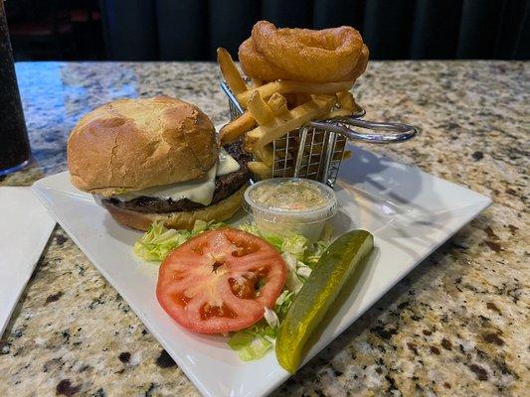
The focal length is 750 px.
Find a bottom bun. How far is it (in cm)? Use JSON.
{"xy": [180, 216], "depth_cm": 56.7}
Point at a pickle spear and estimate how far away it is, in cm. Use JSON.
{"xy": [319, 295], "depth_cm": 47.0}
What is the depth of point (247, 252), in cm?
51.3
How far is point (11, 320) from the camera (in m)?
0.491
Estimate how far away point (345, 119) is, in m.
0.590
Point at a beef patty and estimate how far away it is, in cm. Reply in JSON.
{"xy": [185, 203], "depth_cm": 56.5}
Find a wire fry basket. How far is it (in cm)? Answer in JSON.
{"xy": [322, 143], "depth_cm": 60.3}
